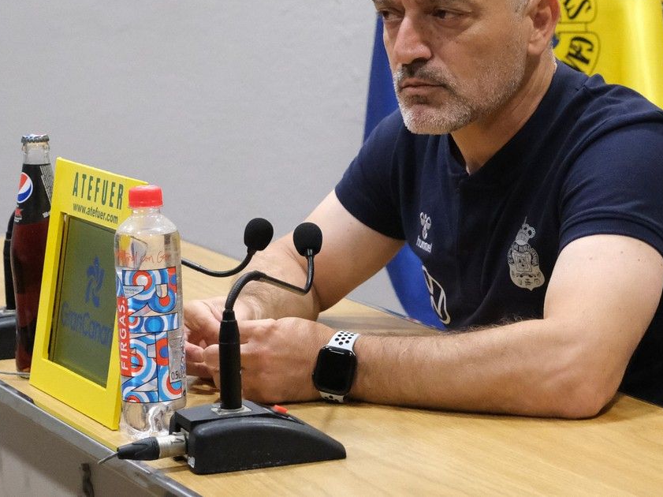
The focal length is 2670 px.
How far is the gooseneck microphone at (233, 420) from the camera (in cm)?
235.7
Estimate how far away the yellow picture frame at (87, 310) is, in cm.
250.5
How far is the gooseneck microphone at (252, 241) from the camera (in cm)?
243.5
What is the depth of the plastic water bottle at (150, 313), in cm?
238.8
